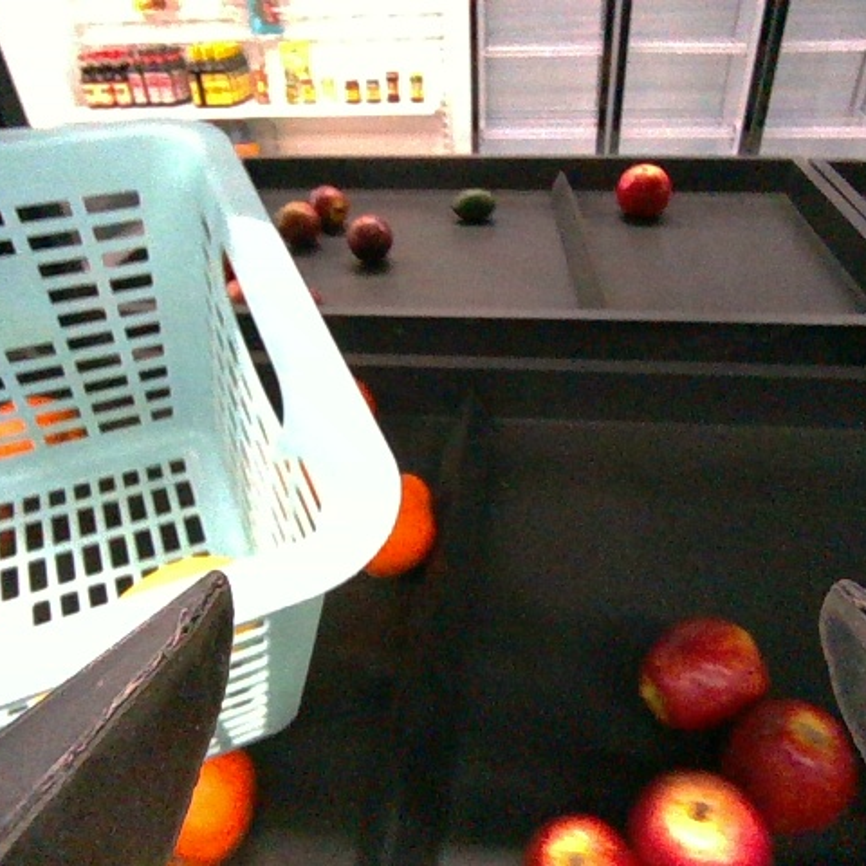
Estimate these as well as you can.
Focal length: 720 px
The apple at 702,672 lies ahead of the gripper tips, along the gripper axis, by 26.9 cm.
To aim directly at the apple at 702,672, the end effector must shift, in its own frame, down.
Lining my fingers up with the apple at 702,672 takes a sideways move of 15.1 cm to the right.
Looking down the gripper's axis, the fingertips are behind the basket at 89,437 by 30.0 cm.
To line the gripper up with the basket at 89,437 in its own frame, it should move 23.9 cm to the left and 14.5 cm down.
